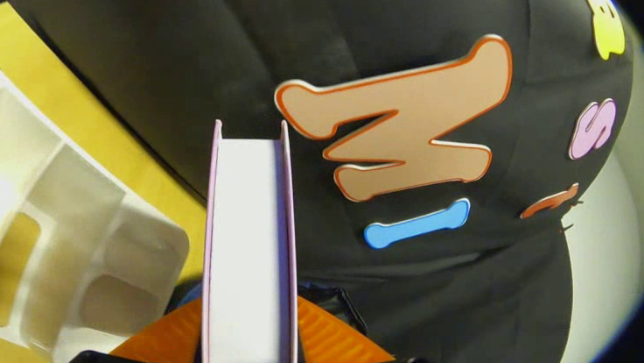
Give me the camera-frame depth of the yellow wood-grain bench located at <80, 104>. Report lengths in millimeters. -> The depth is 329 mm.
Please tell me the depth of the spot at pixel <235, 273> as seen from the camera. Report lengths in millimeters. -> Somewhere near 92 mm.
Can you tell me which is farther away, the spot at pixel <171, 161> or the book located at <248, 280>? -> Looks like the spot at pixel <171, 161>.
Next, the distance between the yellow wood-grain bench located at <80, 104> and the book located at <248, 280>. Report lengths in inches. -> Best guess: 19.1 in.
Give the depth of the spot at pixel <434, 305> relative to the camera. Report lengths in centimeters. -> The camera is 91.4 cm from the spot at pixel <434, 305>.
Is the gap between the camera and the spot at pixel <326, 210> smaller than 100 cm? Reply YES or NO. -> YES
